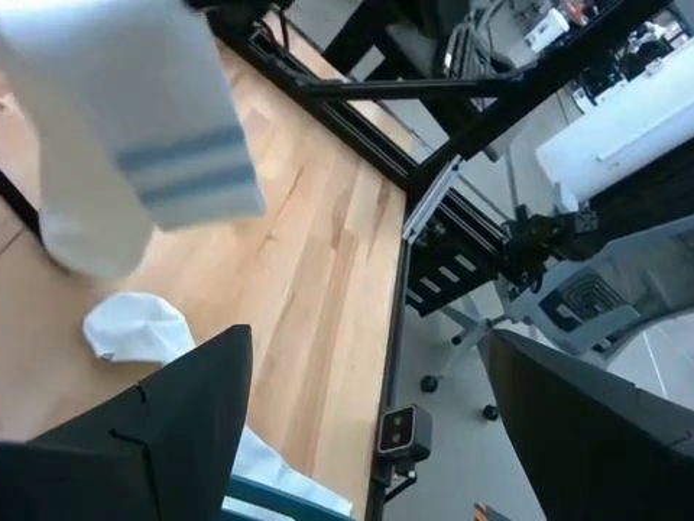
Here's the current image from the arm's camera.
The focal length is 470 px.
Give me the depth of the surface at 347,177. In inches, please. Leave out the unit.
34
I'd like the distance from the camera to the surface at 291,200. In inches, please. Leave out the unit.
28
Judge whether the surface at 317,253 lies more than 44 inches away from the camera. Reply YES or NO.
NO.
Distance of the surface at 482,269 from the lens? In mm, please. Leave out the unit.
1231
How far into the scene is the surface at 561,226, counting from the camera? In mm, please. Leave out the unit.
1168
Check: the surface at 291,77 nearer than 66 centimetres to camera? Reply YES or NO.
NO.
